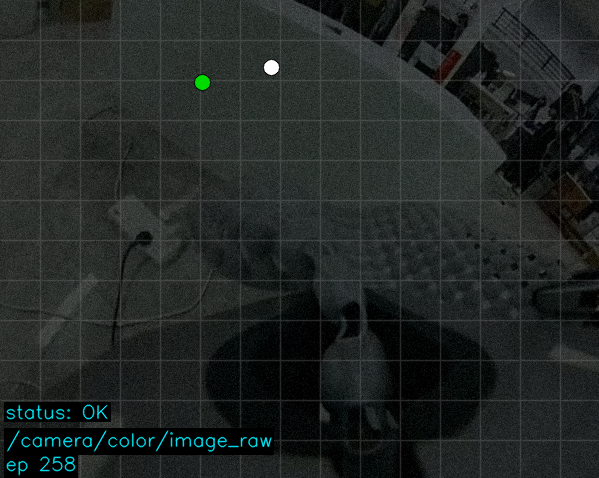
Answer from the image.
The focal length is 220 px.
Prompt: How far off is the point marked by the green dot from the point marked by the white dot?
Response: Roughly 249mm.

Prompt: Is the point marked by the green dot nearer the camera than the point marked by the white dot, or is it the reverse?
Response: The point marked by the white dot.

